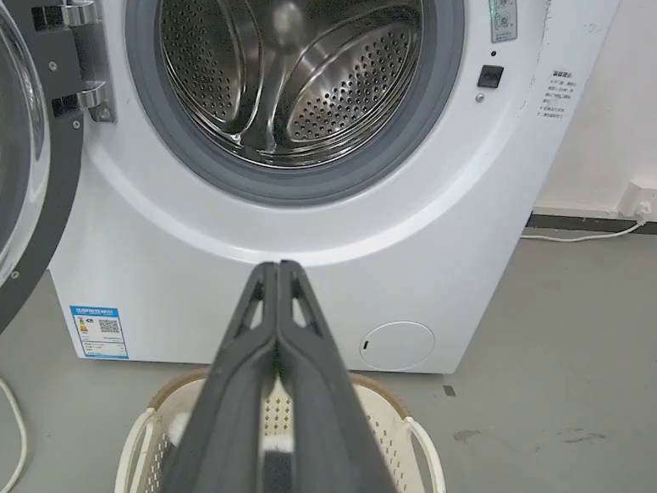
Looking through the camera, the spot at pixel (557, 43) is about 41.2 cm away.
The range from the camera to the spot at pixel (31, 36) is 30.7 cm.
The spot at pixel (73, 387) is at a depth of 59.3 cm.
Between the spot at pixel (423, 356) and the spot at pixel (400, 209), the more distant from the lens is the spot at pixel (423, 356).
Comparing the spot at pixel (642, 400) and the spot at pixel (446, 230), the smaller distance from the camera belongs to the spot at pixel (446, 230).
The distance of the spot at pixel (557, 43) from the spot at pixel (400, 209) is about 22.9 cm.
